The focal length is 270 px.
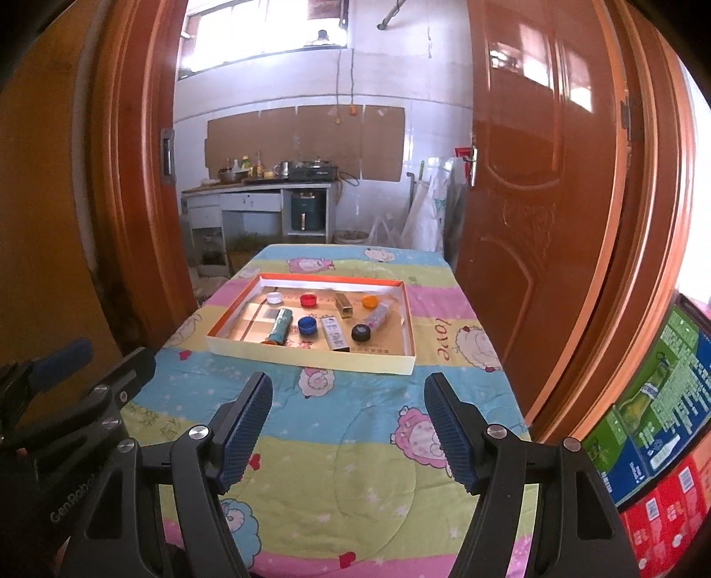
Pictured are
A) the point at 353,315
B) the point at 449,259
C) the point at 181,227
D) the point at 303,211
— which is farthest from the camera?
the point at 181,227

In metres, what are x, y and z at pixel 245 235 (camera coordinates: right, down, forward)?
(-0.903, -0.585, 2.174)

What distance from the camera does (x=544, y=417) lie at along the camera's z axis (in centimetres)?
56.2

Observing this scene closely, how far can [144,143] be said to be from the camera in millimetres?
269

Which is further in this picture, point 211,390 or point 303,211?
point 303,211

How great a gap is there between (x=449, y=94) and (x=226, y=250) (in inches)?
89.00

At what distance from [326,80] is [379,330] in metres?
2.29

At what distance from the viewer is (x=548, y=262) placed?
559 mm

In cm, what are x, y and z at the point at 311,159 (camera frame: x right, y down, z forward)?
(-33.0, -120.6, 205.2)

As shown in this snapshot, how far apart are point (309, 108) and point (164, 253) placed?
6.964 feet

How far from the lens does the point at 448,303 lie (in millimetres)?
532

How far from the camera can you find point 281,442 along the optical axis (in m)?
0.26

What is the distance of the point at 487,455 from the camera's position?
0.07 meters

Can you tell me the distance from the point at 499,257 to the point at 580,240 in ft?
1.34

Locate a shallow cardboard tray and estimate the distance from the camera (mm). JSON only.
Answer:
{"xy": [312, 356], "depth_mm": 354}

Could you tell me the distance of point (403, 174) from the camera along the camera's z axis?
2.07 m

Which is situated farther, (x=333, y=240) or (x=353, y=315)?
(x=333, y=240)

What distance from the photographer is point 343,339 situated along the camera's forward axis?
0.40 metres
